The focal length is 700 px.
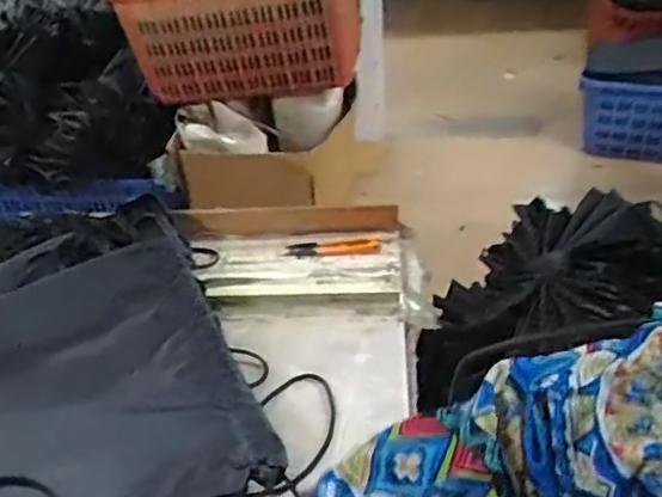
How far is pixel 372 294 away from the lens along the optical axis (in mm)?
691

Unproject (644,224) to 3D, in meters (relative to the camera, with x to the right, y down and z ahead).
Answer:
(0.384, -0.030, 0.863)

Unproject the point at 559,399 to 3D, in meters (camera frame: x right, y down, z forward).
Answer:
(0.116, 0.077, 0.357)

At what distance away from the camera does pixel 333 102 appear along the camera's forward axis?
64.72 inches

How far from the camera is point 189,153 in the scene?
1568mm

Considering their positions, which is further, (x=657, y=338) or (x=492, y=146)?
(x=492, y=146)

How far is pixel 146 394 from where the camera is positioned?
0.573 meters

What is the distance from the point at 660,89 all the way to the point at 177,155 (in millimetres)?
1429

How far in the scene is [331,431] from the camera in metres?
0.558

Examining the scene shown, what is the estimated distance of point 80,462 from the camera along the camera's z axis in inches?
20.32

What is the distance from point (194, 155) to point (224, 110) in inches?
5.89

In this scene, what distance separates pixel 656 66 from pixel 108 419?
192.9 cm

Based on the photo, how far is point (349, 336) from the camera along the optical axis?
65.6cm

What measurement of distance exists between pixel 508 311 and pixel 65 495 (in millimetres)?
655

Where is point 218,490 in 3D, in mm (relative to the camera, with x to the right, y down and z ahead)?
(-78, 167, 486)

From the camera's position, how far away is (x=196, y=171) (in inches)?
62.91

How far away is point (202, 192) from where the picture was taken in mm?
1642

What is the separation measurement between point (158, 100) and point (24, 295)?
115.4 cm

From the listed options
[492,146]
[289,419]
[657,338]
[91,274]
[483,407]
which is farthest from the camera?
[492,146]

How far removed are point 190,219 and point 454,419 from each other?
46.8 cm

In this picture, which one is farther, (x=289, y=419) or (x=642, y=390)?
(x=289, y=419)

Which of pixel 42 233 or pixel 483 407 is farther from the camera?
pixel 42 233

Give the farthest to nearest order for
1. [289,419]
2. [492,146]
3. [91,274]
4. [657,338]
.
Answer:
[492,146]
[91,274]
[289,419]
[657,338]
